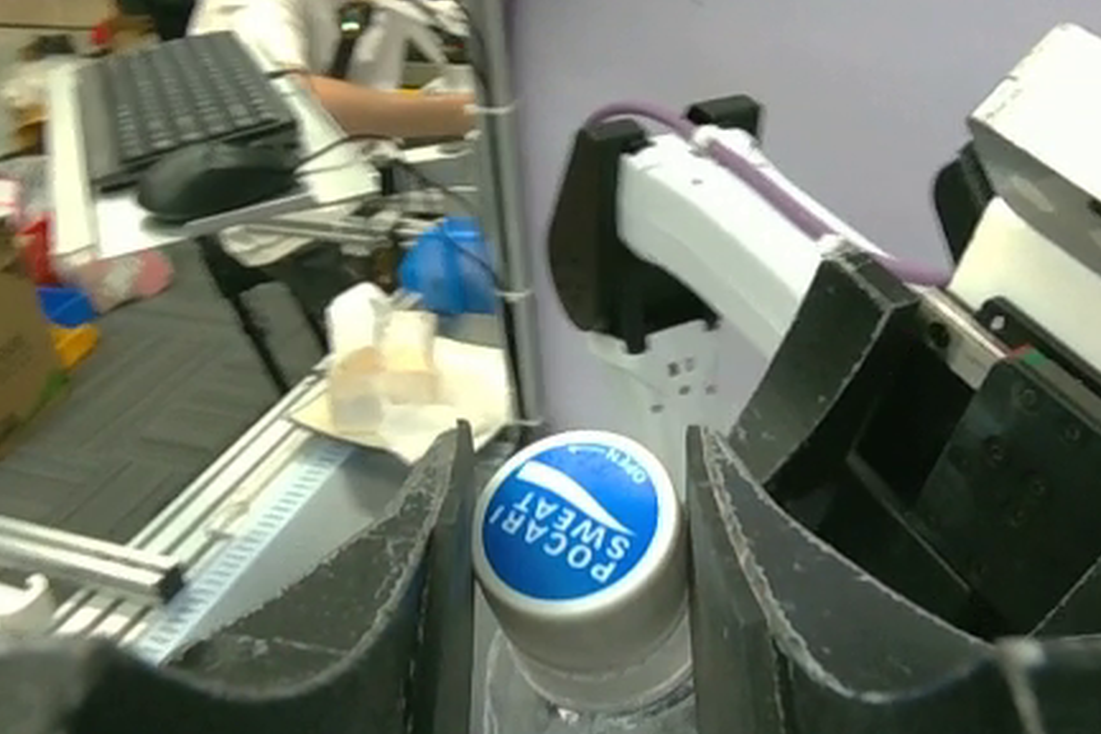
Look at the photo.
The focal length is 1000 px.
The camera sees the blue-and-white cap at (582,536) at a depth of 5 inches.
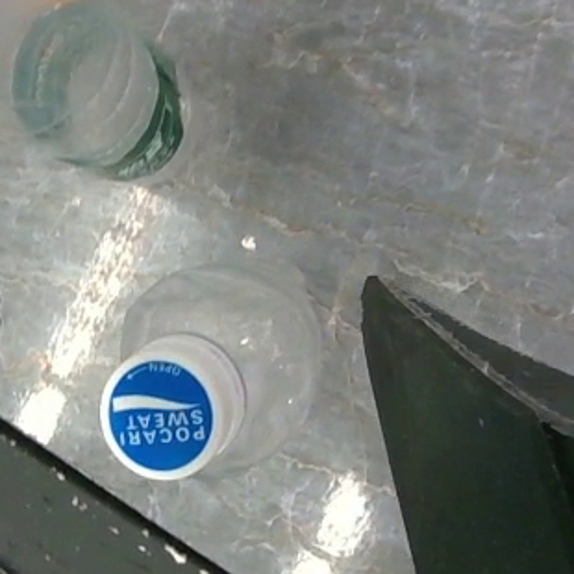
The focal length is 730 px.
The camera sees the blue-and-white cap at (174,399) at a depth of 6 inches.
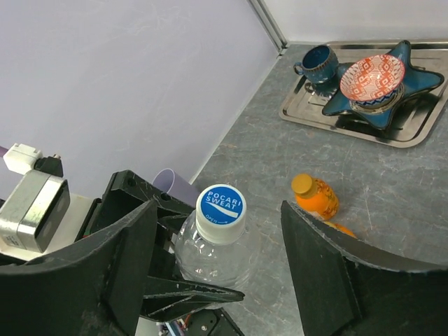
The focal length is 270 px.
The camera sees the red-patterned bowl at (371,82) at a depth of 23 inches.
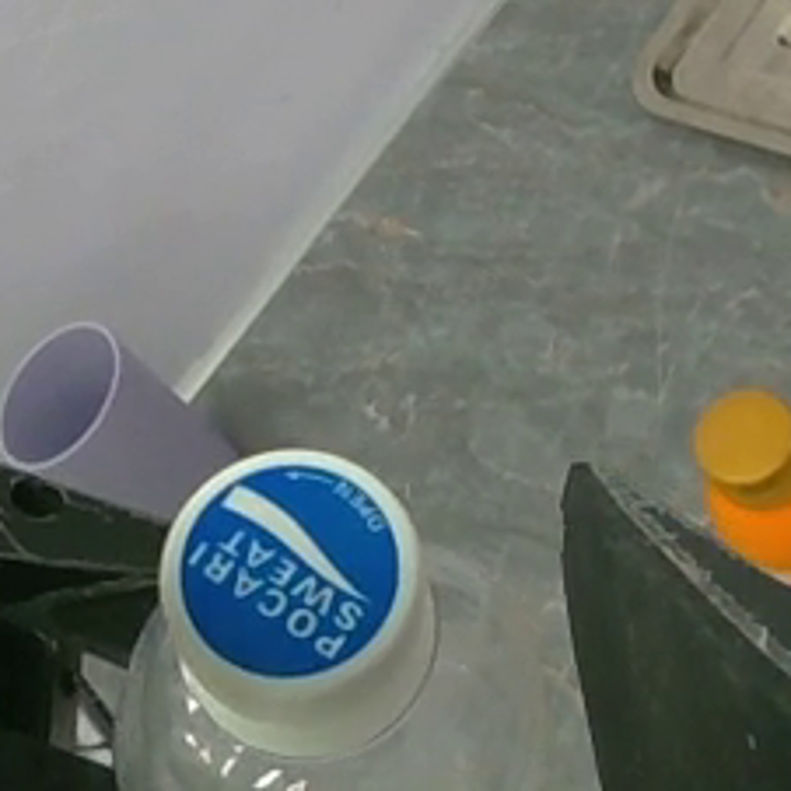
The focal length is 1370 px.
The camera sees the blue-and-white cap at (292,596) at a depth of 6 inches.
